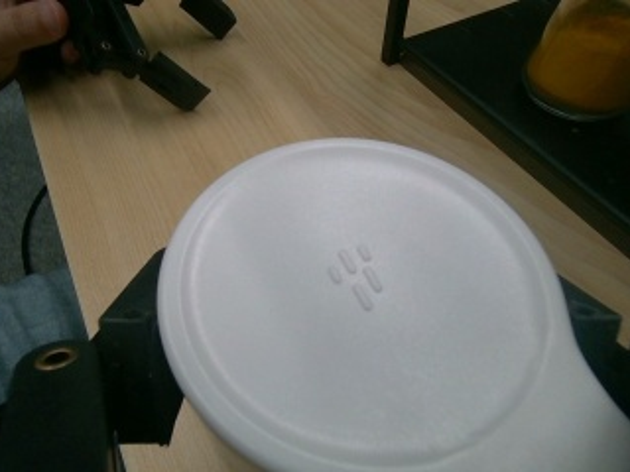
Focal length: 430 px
Please give distance of the point at <428, 354> from the orange jar at <599, 54>. Answer in cm. 24.3
Can you tell how far the orange jar at <599, 54> is from the camera, in cm? 23.4
Depth of the point at <556, 193> from the viewer, in cm? 25.0
The point at <188, 67> vs the point at <428, 354>: is the first one farther from the camera? Return a boolean. True
need distance the point at <556, 193> to the rack shelf at <506, 89>
Answer in cm. 8.3
Which is the more distant of the rack shelf at <506, 89> and the point at <107, 337>? rack shelf at <506, 89>
Quick one: depth of the point at <211, 65>, in cm? 31.9
At what distance from the camera does the point at <420, 337> appear, in cm? 6.9
